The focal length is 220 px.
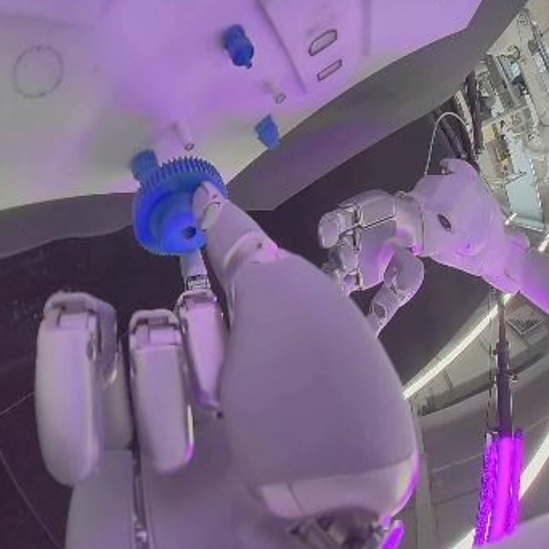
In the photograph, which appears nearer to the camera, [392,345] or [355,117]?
[355,117]

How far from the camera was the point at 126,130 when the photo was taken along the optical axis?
0.116 metres

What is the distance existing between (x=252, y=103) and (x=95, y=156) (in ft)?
0.450

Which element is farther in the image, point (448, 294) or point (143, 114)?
point (448, 294)

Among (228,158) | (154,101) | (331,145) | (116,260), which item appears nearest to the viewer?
(154,101)

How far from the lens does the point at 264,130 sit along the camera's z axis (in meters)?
0.212

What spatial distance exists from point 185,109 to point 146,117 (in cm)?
3.0

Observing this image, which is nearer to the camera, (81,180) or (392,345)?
(81,180)

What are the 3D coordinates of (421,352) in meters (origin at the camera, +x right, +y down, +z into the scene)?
(0.905, 0.366, 1.132)

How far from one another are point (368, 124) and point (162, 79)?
41.3 cm

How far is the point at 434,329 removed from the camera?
1121 mm

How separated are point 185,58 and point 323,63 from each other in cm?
11.9

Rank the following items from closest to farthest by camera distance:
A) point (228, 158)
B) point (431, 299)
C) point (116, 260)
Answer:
point (228, 158) < point (116, 260) < point (431, 299)

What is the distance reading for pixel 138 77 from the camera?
90 millimetres

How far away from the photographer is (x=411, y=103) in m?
0.362

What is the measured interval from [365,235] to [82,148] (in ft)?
0.807

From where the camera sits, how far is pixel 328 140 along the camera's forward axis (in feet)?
1.235

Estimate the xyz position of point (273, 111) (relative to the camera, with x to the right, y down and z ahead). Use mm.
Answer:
(2, -138, 206)

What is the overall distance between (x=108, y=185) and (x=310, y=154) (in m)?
0.357

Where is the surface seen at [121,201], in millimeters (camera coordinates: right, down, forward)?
(-152, -61, 179)

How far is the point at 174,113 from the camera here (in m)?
0.133

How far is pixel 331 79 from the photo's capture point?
0.610 ft

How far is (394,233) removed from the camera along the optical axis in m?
0.210
